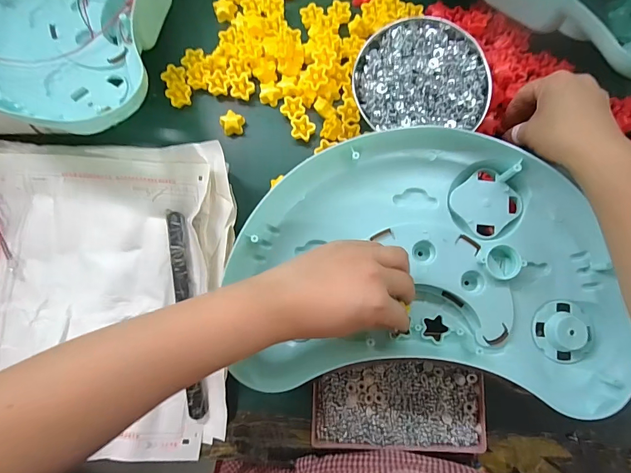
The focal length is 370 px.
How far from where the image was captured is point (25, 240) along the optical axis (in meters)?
0.406

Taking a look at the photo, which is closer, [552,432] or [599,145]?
[599,145]

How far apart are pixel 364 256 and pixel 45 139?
1.290ft

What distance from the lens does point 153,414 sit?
0.363 metres

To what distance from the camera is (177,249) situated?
0.394 metres

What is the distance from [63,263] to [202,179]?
170 millimetres

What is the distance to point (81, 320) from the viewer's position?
0.383 meters

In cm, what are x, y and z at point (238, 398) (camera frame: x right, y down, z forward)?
(-7.4, 15.9, 37.0)

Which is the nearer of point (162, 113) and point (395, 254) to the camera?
point (395, 254)

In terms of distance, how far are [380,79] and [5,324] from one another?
43.7 cm

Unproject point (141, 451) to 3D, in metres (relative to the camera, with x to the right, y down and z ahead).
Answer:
(-0.158, 0.197, 0.352)

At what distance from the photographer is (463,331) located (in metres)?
0.320

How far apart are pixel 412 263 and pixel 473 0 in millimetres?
316

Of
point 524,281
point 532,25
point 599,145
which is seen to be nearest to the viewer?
point 599,145

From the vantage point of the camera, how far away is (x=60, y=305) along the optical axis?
38.9 centimetres

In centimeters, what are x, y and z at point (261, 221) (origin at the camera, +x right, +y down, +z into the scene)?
(-4.5, -1.3, 32.5)

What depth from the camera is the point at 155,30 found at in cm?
41.6

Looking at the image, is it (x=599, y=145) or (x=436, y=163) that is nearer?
(x=599, y=145)

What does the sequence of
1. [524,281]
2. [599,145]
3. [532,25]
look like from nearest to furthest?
[599,145], [524,281], [532,25]

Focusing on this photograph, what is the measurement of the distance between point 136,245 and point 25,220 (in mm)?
116

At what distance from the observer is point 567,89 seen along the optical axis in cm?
28.8

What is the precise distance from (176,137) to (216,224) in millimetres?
133

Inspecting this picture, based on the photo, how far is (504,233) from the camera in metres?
0.329
